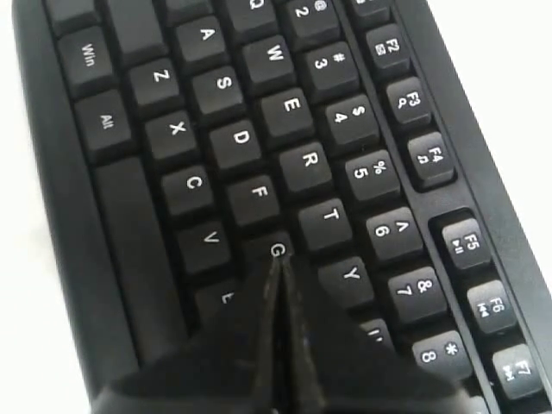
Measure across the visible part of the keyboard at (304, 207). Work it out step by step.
Actual span ≈ 14.7 cm
Edge pixels: (47, 207), (511, 207)
Apparent span = 511 − 47 = 464 px
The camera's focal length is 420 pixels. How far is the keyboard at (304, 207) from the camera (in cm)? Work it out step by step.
Depth = focal length × actual span / apparent span = 420 × 14.7 / 464 = 13.3 cm
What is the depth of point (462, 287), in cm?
12.5
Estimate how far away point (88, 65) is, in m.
0.14
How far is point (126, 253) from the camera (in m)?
0.13
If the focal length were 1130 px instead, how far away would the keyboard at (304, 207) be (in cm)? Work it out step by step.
Depth = focal length × actual span / apparent span = 1130 × 14.7 / 464 = 35.8 cm
